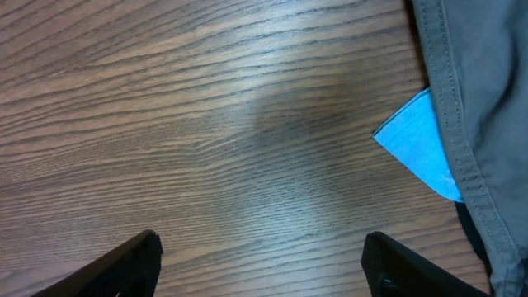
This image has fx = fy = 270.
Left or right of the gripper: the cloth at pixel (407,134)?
I'm going with right.

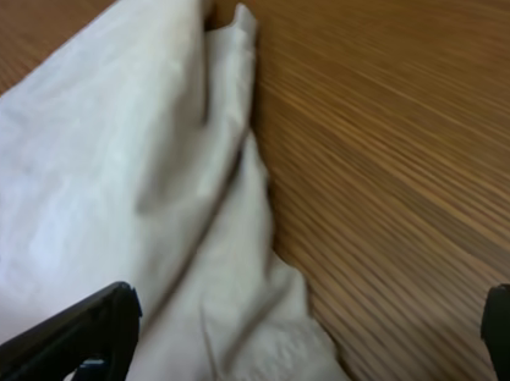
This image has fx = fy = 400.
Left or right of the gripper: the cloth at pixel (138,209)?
I'm going with left.

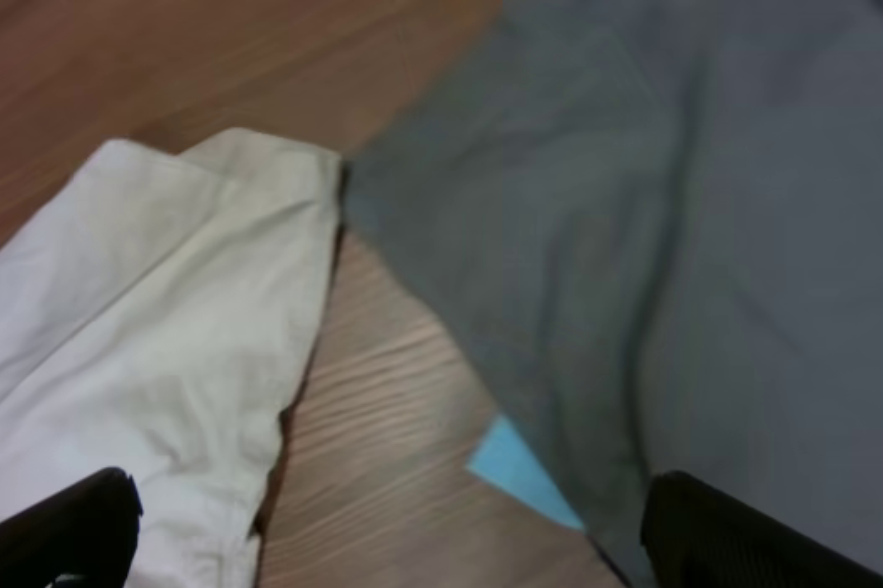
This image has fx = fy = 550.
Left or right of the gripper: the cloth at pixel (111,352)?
I'm going with left.

